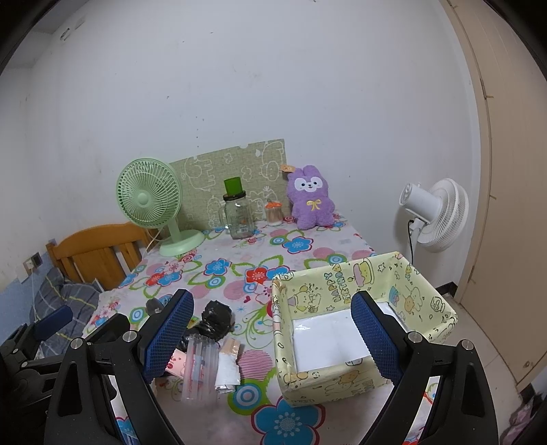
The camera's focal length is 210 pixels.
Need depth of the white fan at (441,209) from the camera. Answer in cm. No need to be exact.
56 centimeters.
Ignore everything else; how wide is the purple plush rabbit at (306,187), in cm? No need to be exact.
12 centimeters.
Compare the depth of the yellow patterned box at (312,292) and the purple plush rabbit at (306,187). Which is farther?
The purple plush rabbit.
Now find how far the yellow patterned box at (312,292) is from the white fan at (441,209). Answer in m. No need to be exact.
0.63 meters.
